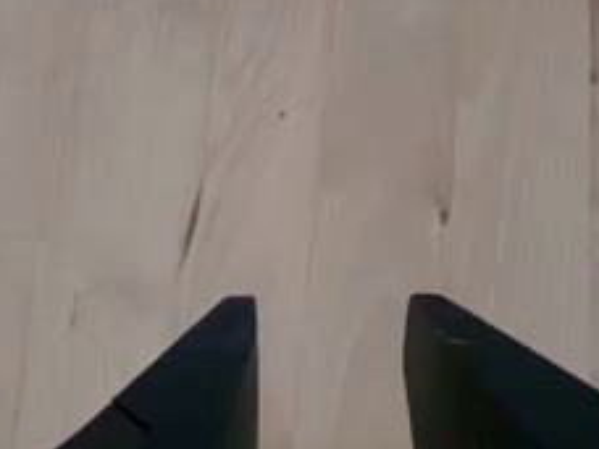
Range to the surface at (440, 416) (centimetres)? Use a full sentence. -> Seen from the camera, the surface at (440, 416) lies at a depth of 8.9 cm.
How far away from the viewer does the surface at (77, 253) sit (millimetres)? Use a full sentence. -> The distance from the camera to the surface at (77, 253) is 303 mm.
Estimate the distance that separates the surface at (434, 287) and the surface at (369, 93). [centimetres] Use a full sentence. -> The vector from the surface at (434, 287) to the surface at (369, 93) has a length of 7.5 cm.
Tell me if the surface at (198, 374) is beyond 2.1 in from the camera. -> yes
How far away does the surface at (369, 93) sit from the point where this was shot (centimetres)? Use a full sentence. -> The distance from the camera to the surface at (369, 93) is 31.4 cm.
